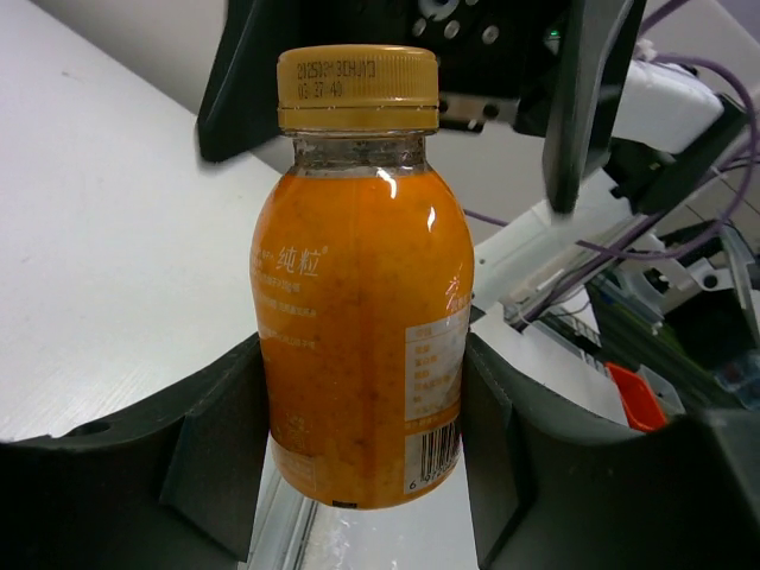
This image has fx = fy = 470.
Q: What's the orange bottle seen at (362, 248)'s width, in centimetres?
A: 5.6 centimetres.
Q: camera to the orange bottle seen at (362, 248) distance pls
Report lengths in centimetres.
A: 10.2 centimetres.
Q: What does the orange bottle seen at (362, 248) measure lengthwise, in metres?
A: 0.115 metres.
